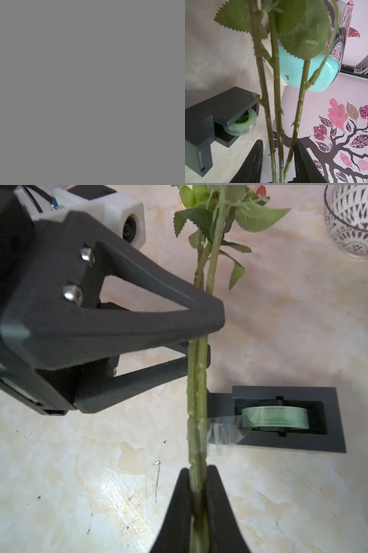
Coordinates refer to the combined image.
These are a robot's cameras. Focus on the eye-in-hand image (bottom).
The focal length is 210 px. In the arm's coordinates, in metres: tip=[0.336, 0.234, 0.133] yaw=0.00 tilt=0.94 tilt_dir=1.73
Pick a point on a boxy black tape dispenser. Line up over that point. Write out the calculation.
Boxy black tape dispenser: at (332, 407)
Going straight down, the gripper lands at: (226, 476)
Error right in the picture ~ 0.084 m
Error up in the picture ~ 0.043 m
Picture right, in the arm's axes = (cos(yaw), sin(yaw)) = (cos(0.00), sin(0.00)) = (1.000, 0.000)
Picture up, in the arm's axes = (-sin(yaw), cos(yaw)) = (0.000, 1.000)
Move = error right * picture right + error up * picture up = 0.084 * (1.000, 0.000) + 0.043 * (0.000, 1.000) = (0.084, 0.043) m
Goal = tip + move = (0.336, 0.234) + (0.084, 0.043) = (0.420, 0.277) m
Distance to move = sqrt(0.084**2 + 0.043**2) = 0.094 m
Lined up before the move (within 0.02 m)? 0.094 >= 0.02, so no
